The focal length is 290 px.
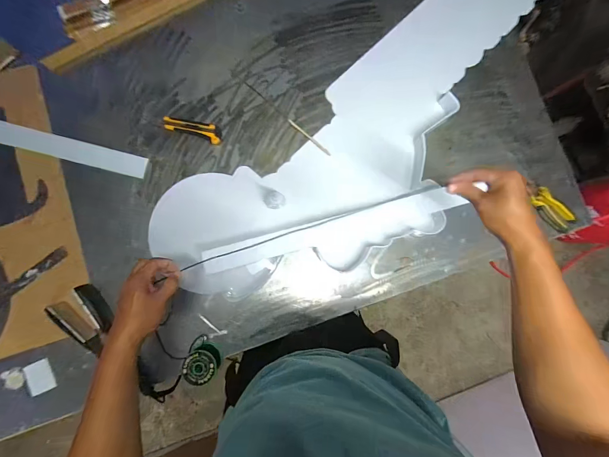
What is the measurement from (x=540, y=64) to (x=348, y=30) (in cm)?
178.6

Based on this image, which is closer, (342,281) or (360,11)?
(342,281)

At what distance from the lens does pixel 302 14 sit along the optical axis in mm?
766

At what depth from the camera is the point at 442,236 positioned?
0.716 metres

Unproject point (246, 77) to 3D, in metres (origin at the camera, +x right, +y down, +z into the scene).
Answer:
(-0.146, -0.379, 0.728)

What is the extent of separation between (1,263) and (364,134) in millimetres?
891

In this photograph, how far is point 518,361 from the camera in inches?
14.67

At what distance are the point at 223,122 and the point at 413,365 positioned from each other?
1.449 metres

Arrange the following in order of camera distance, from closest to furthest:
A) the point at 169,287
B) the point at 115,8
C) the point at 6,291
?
the point at 169,287
the point at 6,291
the point at 115,8

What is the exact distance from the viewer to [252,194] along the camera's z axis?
70.9cm

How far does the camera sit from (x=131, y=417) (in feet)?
1.213

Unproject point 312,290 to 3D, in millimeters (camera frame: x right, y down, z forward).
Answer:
(19, 150, 698)

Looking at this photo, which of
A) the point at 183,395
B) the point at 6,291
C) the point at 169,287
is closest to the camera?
the point at 169,287

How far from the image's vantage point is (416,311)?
59.53 inches

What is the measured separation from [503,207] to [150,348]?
0.714 m

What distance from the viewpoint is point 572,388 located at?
32.0 centimetres

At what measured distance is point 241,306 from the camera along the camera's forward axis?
679 millimetres

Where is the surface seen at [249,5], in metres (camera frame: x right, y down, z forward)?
(-0.139, -0.568, 0.736)

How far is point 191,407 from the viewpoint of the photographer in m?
1.383

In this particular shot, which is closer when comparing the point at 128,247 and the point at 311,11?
the point at 128,247

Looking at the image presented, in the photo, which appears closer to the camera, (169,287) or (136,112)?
(169,287)

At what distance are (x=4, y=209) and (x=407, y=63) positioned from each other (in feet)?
3.543

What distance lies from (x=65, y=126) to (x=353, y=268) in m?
0.796
